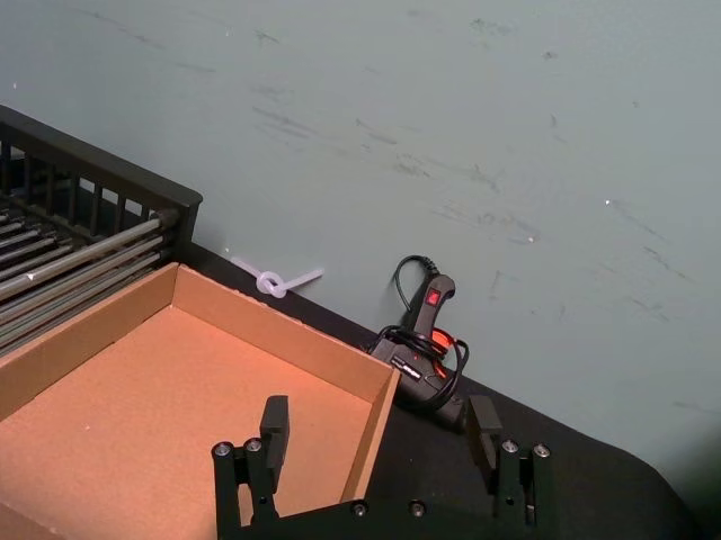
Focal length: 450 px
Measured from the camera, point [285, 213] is 17 inches away.
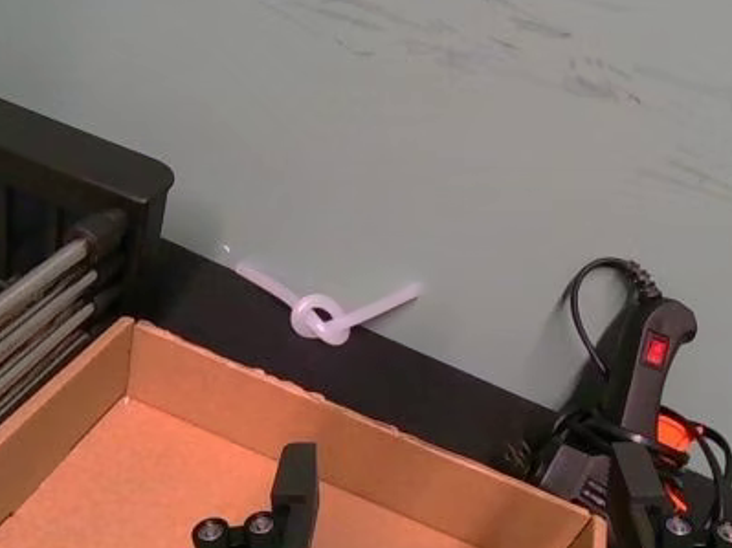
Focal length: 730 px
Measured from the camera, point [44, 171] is 11 inches away.
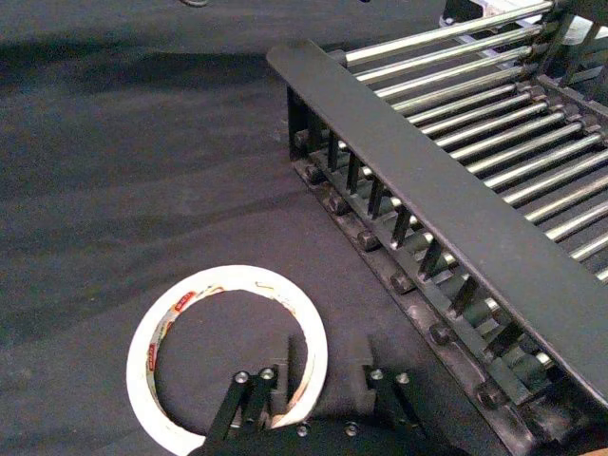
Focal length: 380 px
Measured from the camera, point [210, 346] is 7 inches away.
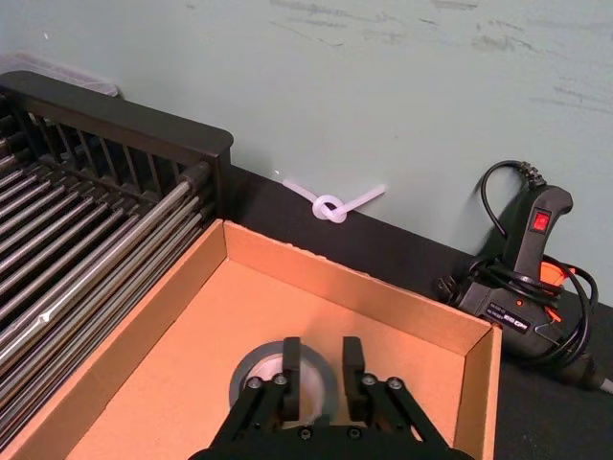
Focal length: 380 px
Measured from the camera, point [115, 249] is 8 inches away.
